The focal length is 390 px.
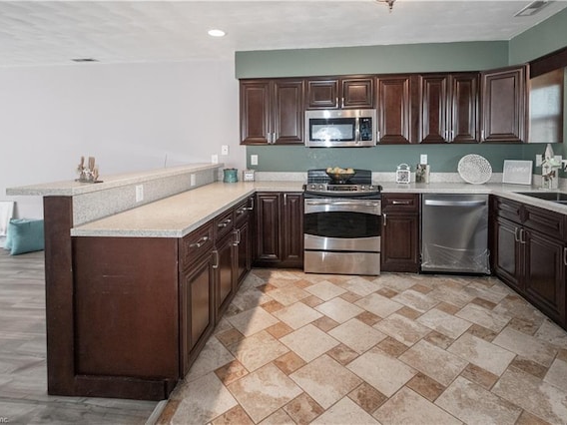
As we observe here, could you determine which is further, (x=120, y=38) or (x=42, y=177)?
(x=42, y=177)

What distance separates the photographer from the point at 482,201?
3.75 meters

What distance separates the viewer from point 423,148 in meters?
4.48

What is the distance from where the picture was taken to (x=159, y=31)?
12.5 feet

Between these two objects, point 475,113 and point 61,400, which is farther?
point 475,113

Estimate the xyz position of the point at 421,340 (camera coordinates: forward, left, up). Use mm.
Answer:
(2600, -924, -857)

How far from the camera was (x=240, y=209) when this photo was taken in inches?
136

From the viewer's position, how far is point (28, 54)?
476cm

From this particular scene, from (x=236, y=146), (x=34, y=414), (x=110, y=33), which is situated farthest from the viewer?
(x=236, y=146)

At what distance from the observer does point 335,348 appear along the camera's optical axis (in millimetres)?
2521

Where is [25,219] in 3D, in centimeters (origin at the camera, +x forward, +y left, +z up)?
(534, 345, -10)

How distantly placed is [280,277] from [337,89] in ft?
6.87

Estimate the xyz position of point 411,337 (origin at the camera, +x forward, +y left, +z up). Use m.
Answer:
(2.65, -0.87, -0.85)

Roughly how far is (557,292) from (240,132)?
333 centimetres

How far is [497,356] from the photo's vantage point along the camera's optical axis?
2.38 m

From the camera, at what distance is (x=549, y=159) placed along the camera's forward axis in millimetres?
3534

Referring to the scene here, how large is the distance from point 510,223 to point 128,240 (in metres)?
3.11

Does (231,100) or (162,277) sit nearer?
(162,277)

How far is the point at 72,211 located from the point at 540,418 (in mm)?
2481

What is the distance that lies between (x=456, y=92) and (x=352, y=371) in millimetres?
3137

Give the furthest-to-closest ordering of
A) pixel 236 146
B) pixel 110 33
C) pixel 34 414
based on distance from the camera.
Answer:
pixel 236 146
pixel 110 33
pixel 34 414

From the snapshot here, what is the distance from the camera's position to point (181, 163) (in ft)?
16.7

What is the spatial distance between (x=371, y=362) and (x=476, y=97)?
3041 mm
